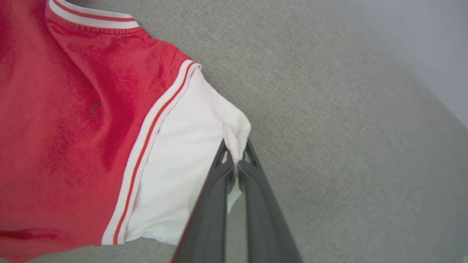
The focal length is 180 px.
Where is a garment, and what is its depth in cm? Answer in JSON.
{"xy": [117, 119], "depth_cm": 15.2}
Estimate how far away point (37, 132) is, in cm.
13.4
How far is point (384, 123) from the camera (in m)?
0.209
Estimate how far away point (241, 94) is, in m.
0.183
